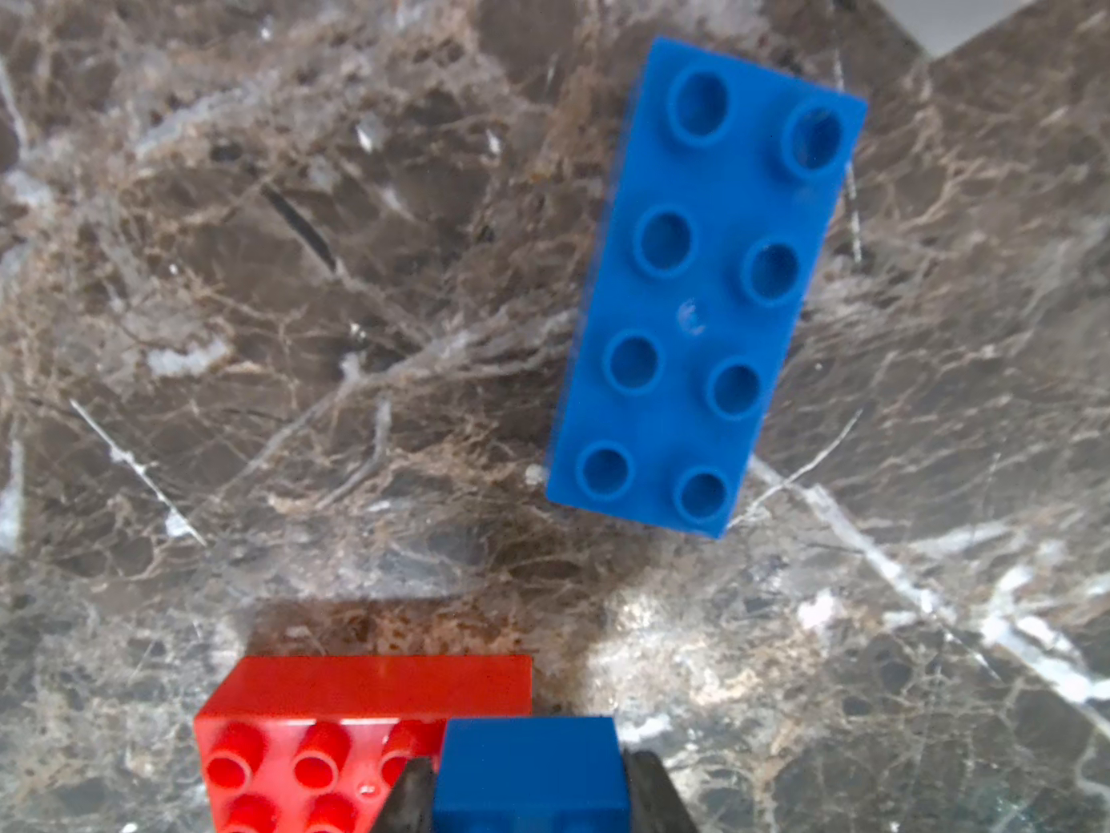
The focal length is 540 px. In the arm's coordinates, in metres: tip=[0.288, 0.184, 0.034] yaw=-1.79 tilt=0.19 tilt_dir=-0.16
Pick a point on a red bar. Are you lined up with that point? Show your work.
Red bar: at (300, 750)
Where the gripper would land: (535, 785)
Error right in the picture ≈ -0.044 m
Error up in the picture ≈ 0.003 m
Picture right, in the arm's axes = (cos(yaw), sin(yaw)) = (cos(-1.79), sin(-1.79)) = (-0.217, -0.976)
Picture up, in the arm's axes = (-sin(yaw), cos(yaw)) = (0.976, -0.217)
Move = error right × picture right + error up × picture up = -0.044 × (-0.217, -0.976) + 0.003 × (0.976, -0.217) = (0.012, 0.042) m
New position = tip + move = (0.288, 0.184) + (0.012, 0.042) = (0.300, 0.226) m
Length of the move = √(0.012² + 0.042²) = 0.044 m
Lined up (within 0.02 m)? 0.044 ≥ 0.02, so no
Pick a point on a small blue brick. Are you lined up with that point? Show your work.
Small blue brick: at (528, 774)
Where the gripper would land: (535, 785)
Error right in the picture ≈ -0.001 m
Error up in the picture ≈ 0.008 m
Picture right, in the arm's axes = (cos(yaw), sin(yaw)) = (cos(-1.79), sin(-1.79)) = (-0.217, -0.976)
Picture up, in the arm's axes = (-sin(yaw), cos(yaw)) = (0.976, -0.217)
Move = error right × picture right + error up × picture up = -0.001 × (-0.217, -0.976) + 0.008 × (0.976, -0.217) = (0.008, -0.001) m
New position = tip + move = (0.288, 0.184) + (0.008, -0.001) = (0.296, 0.183) m
Length of the move = √(0.008² + (-0.001)²) = 0.008 m
Lined up (within 0.02 m)? 0.008 < 0.02, so yes
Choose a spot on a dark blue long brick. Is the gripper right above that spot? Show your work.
Dark blue long brick: at (705, 282)
Where the gripper would land: (535, 785)
Error right in the picture ≈ 0.025 m
Error up in the picture ≈ 0.079 m
Picture right, in the arm's axes = (cos(yaw), sin(yaw)) = (cos(-1.79), sin(-1.79)) = (-0.217, -0.976)
Picture up, in the arm's axes = (-sin(yaw), cos(yaw)) = (0.976, -0.217)
Move = error right × picture right + error up × picture up = 0.025 × (-0.217, -0.976) + 0.079 × (0.976, -0.217) = (0.072, -0.042) m
New position = tip + move = (0.288, 0.184) + (0.072, -0.042) = (0.360, 0.142) m
Length of the move = √(0.072² + (-0.042)²) = 0.083 m
Lined up (within 0.02 m)? 0.083 ≥ 0.02, so no
